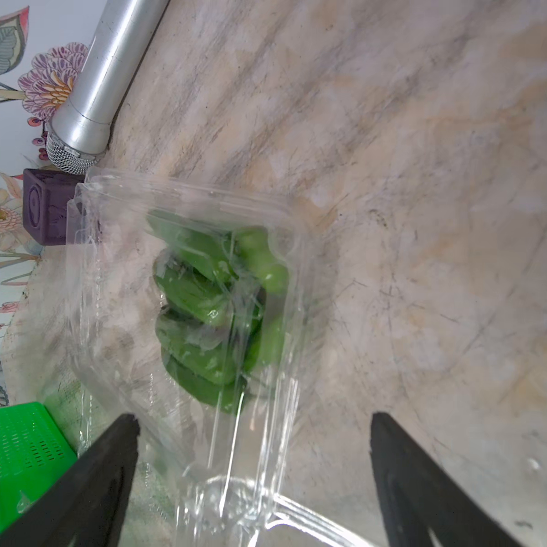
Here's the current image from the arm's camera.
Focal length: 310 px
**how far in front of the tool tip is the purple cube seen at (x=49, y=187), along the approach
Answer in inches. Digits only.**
8.1

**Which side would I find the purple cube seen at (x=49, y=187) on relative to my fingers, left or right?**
left

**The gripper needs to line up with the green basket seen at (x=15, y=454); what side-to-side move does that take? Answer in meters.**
0.293 left

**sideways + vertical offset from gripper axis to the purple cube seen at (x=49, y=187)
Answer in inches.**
7.2 left, 0.9 up

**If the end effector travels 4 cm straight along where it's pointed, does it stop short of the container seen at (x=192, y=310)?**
Yes.

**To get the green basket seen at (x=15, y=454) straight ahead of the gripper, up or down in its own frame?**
down

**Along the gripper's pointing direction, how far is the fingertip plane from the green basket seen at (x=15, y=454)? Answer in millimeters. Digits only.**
173

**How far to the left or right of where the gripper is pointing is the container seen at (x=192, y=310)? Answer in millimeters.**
37 left

